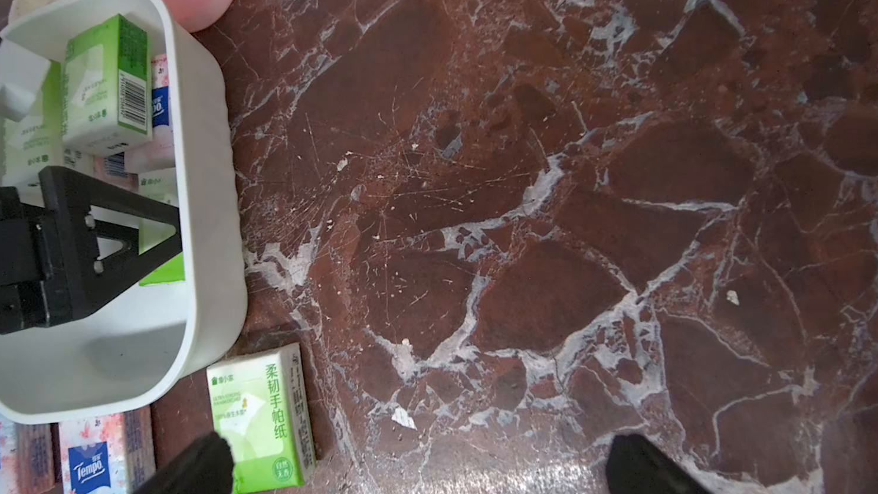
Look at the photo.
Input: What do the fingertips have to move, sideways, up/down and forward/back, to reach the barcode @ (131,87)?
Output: left 18.8 centimetres, up 4.5 centimetres, forward 20.1 centimetres
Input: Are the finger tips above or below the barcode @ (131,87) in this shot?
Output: below
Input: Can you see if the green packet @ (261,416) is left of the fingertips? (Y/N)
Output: Y
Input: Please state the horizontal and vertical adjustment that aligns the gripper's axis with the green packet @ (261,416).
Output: left 9.6 centimetres, down 11.6 centimetres
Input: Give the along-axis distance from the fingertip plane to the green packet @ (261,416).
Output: 10.1 centimetres
